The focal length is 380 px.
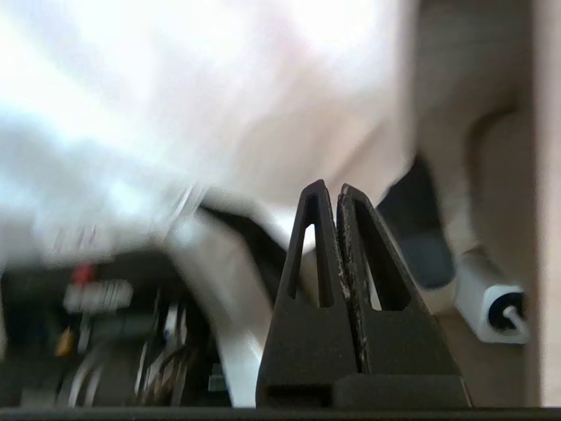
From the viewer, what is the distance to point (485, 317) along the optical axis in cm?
63.6

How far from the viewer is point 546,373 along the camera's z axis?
0.202 meters

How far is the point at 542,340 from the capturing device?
0.648 feet

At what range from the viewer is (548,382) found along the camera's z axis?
0.203 metres

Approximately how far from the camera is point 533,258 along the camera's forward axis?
0.194 meters

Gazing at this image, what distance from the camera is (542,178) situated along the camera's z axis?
0.179 metres

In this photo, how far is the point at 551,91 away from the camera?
0.557ft

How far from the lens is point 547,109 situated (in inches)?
6.77

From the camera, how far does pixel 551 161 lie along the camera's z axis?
176 mm
